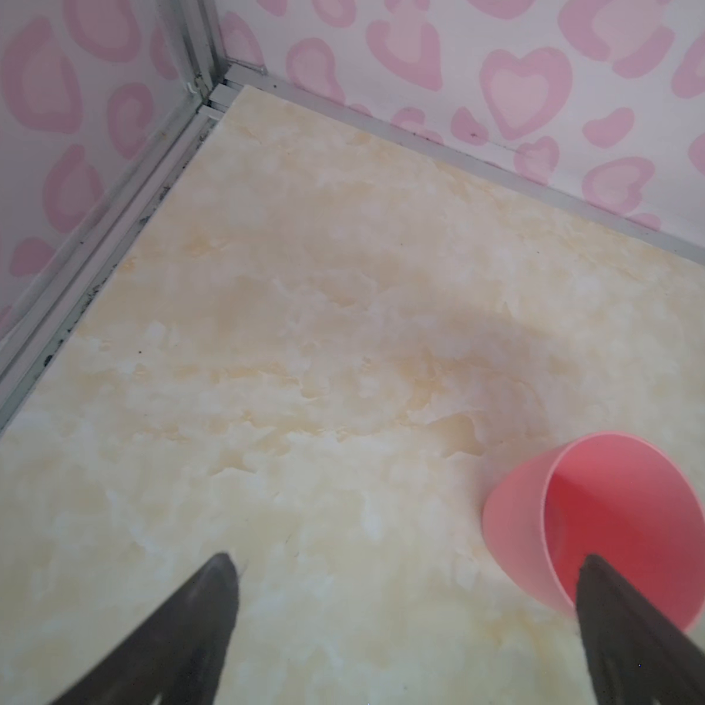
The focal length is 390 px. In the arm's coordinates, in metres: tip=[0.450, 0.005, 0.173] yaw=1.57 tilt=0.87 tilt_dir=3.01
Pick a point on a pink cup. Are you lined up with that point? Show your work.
Pink cup: at (603, 497)
Going straight down, the gripper lands at: (356, 550)
Error right in the image: about 0.135 m
Error up in the image: about 0.026 m
Image right, in the arm's axes = (cos(yaw), sin(yaw)) = (cos(1.57), sin(1.57)) = (0.001, 1.000)
Image up, in the arm's axes = (-sin(yaw), cos(yaw)) = (-1.000, 0.001)
Move = error right * image right + error up * image up = 0.135 * (0.001, 1.000) + 0.026 * (-1.000, 0.001) = (-0.026, 0.135) m
Target = tip + move = (0.450, 0.005) + (-0.026, 0.135) = (0.424, 0.140) m
Distance to move = sqrt((-0.026)^2 + 0.135^2) = 0.137 m
Lined up (within 0.02 m)? 0.137 >= 0.02, so no
